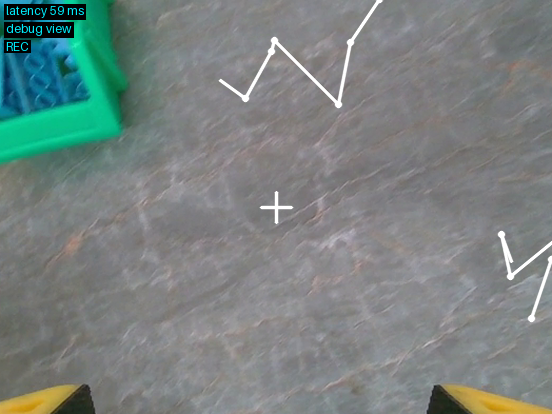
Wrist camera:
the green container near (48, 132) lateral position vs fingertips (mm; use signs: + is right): -156
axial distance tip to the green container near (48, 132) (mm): 243
